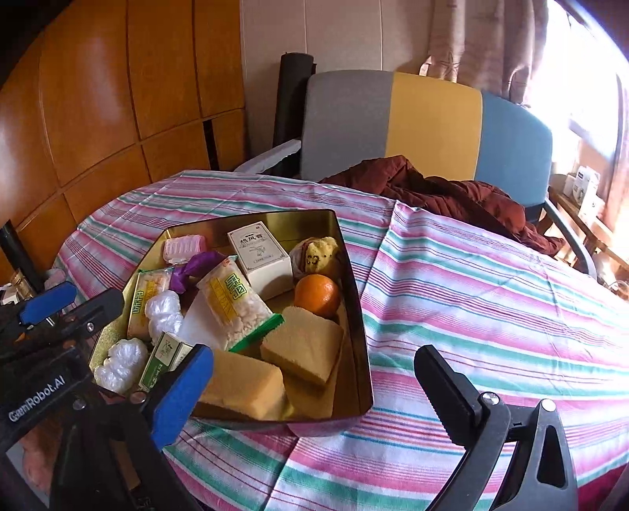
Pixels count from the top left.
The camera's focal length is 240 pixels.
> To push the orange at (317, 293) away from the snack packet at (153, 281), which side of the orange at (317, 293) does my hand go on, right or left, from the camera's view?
Left.
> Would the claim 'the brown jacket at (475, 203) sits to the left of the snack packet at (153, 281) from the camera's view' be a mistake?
Yes.
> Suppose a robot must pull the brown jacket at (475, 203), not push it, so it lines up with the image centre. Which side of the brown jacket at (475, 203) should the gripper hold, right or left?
Left.
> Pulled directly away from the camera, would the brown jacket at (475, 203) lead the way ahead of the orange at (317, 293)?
Yes.
